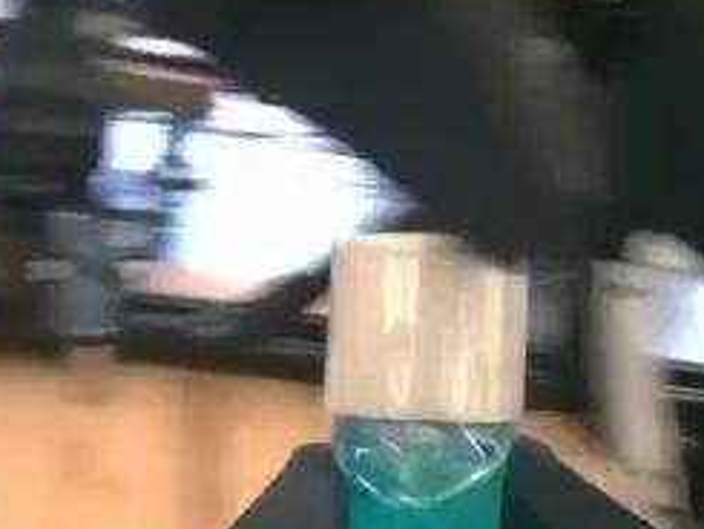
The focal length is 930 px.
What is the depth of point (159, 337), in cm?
55.7
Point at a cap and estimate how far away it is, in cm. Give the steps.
Location: (429, 309)
Endpoints: (332, 321), (524, 333)
Size in the image = √((524 - 332)² + (333 - 321)²) = 192 px
Real size ≈ 2.0 cm
Distance from the camera = focal length × real size / size in the image = 930 × 2.0 / 192 = 9.7 cm
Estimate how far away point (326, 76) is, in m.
0.114
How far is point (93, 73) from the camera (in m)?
0.488
